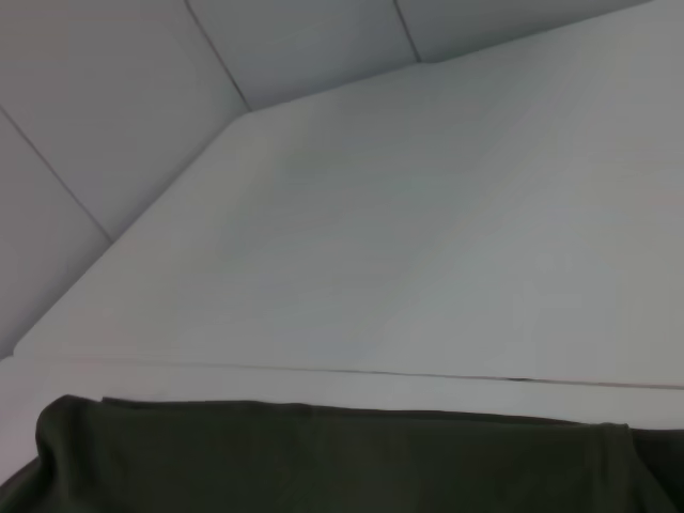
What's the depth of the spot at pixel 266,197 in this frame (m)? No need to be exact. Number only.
0.85
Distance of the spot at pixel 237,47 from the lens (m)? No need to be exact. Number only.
1.10
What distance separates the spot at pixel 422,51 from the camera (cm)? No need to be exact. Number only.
96
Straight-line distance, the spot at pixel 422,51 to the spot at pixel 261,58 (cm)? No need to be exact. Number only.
29
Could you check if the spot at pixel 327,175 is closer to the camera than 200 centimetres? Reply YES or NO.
YES
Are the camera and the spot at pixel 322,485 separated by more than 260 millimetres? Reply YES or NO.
YES
